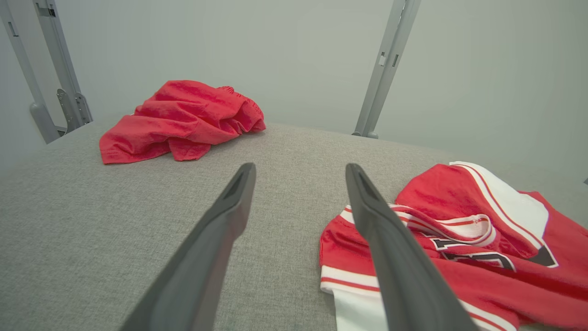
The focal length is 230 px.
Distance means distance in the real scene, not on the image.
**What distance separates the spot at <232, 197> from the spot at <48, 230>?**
9.4 inches

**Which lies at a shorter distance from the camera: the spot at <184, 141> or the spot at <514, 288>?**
The spot at <514, 288>

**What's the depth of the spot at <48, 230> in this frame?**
7.7 inches

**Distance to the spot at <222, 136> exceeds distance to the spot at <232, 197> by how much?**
9.2 inches

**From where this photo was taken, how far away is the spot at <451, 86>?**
27.5 inches

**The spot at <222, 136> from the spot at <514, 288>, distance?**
13.7 inches

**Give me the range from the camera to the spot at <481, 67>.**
26.1 inches

